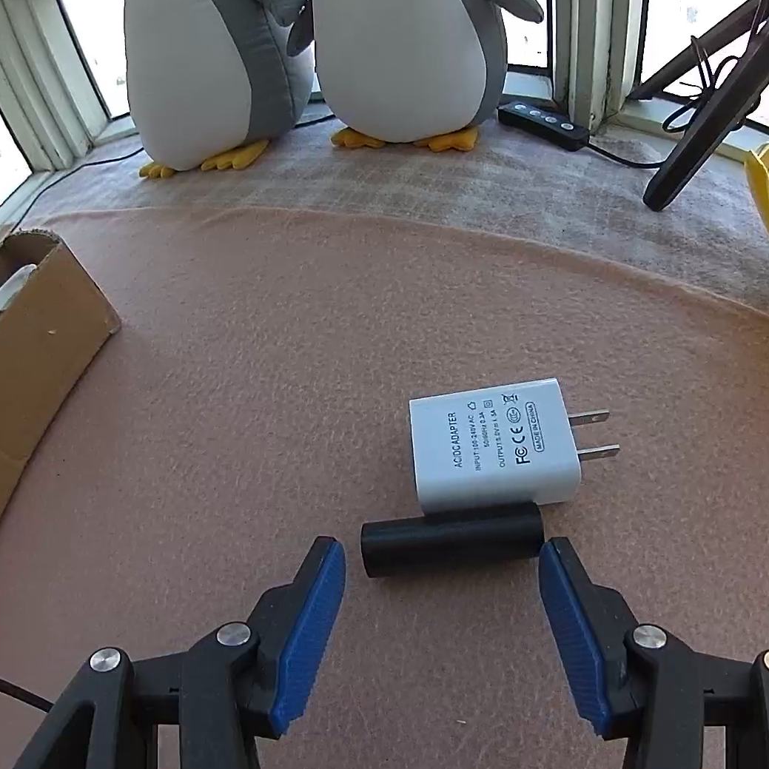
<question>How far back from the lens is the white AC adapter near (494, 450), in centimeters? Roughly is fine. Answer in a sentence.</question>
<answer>The camera is separated from the white AC adapter near (494, 450) by 13 centimeters.</answer>
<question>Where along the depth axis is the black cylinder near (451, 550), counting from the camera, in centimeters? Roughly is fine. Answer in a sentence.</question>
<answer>From the lens, the black cylinder near (451, 550) is about 12 centimeters away.</answer>
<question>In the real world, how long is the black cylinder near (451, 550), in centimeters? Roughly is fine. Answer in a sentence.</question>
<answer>The actual length of the black cylinder near (451, 550) is close to 5 centimeters.</answer>
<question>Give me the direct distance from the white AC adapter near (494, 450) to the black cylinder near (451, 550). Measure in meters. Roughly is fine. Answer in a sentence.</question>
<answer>The distance of the white AC adapter near (494, 450) from the black cylinder near (451, 550) is about 0.03 meters.</answer>
